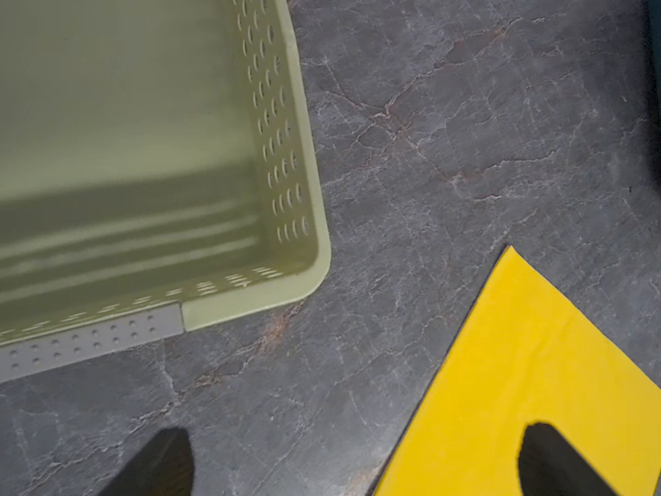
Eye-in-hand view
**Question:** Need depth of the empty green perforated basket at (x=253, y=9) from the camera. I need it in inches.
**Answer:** Roughly 9.1in from the viewpoint.

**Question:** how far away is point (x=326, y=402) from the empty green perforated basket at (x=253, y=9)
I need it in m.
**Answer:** Best guess: 0.215m.

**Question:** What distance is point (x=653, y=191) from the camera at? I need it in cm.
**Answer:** 37.8cm or so.

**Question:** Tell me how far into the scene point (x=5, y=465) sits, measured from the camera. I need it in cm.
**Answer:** I'd say 23.8cm.

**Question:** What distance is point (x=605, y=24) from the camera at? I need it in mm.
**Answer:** 374mm.

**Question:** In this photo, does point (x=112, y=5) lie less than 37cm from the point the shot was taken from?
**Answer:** yes

